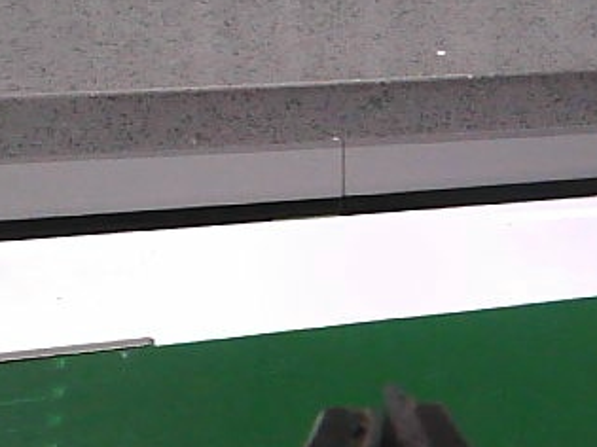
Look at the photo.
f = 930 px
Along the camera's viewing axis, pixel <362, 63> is 56.6 cm out.
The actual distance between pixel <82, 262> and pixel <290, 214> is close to 13.3 cm.
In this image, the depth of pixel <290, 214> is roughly 60.9 cm.
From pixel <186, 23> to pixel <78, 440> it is 33.4 cm.
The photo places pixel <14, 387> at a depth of 38.5 cm.
